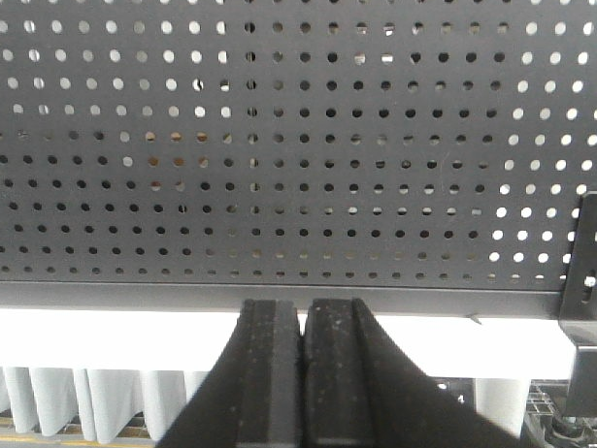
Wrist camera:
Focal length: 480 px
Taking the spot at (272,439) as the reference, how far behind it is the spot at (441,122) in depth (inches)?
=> 8.8
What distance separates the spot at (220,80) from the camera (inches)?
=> 11.4
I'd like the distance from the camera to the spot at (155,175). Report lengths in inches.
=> 12.4
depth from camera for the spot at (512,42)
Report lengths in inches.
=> 10.7
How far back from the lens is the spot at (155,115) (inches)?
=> 11.8
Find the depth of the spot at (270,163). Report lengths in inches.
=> 12.2
